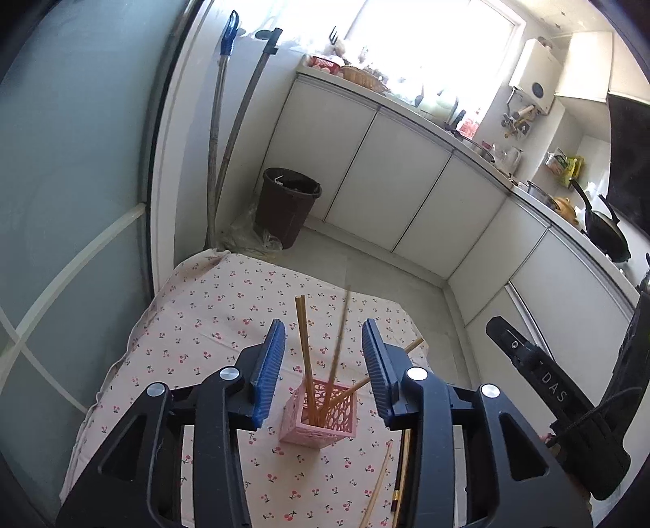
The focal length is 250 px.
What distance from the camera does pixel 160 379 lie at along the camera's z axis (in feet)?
0.94

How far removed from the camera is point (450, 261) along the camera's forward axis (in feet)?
4.30

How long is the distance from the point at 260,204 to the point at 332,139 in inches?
17.41

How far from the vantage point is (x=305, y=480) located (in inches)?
10.15

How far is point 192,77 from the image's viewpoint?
224 mm

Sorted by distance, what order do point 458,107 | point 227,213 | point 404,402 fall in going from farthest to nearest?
point 458,107
point 227,213
point 404,402

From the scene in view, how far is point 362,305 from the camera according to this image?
604 millimetres

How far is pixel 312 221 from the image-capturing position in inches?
51.02

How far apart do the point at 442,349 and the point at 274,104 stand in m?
1.31

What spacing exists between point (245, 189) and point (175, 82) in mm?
879

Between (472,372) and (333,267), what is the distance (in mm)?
826

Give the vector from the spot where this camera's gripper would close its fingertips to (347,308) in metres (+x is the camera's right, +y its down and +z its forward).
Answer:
(0.053, 0.066, 0.444)

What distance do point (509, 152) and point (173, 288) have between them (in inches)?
77.92

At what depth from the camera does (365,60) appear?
4.004 feet

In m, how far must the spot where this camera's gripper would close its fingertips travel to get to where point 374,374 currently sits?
0.05

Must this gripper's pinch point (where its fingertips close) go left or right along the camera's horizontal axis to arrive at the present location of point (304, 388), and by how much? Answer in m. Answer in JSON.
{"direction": "left", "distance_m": 0.025}

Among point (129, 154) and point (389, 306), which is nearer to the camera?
point (129, 154)

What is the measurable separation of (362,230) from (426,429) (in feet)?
4.15

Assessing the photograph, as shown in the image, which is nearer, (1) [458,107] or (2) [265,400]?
(2) [265,400]

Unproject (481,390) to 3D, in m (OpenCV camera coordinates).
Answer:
(0.054, 0.043, 0.066)

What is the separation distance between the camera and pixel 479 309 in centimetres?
101.8

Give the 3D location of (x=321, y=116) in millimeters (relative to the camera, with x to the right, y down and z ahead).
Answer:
(-15, -669, 986)

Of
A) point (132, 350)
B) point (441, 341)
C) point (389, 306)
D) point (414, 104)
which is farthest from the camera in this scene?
point (414, 104)

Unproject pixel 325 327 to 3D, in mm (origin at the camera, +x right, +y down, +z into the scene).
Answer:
(1, 128, 501)

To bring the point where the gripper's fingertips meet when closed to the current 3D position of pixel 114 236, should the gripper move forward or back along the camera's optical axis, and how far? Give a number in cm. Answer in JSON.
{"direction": "forward", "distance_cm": 10.2}

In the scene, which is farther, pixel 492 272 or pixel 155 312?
pixel 492 272

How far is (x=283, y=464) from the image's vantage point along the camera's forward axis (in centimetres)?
26.8
